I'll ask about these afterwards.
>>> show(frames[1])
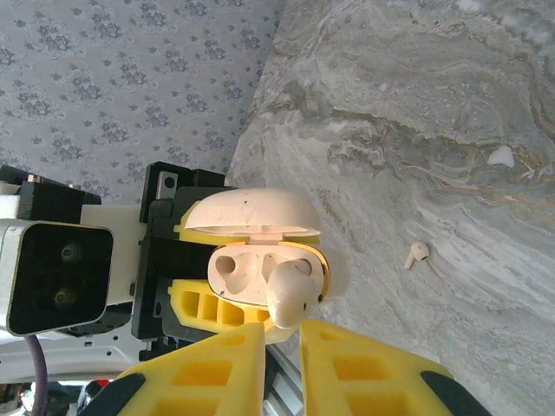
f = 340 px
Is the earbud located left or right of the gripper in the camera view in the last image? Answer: right
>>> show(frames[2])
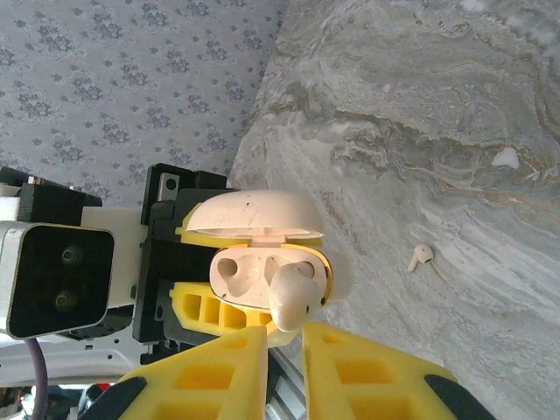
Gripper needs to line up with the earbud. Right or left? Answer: right
